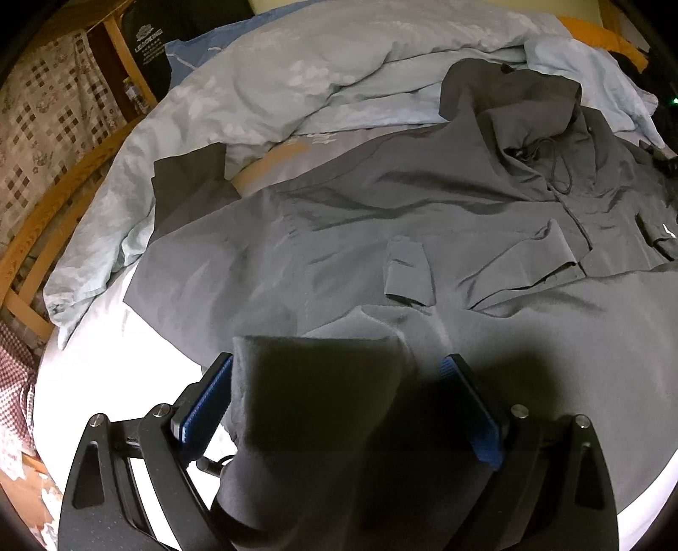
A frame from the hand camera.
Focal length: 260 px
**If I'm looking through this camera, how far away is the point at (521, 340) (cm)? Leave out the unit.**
10

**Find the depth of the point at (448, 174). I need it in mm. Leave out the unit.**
183

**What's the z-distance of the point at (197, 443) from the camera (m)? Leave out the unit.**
0.06

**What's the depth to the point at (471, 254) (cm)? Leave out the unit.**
15

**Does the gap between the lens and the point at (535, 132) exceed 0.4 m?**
No

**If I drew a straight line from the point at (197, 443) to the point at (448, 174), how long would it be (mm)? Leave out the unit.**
229

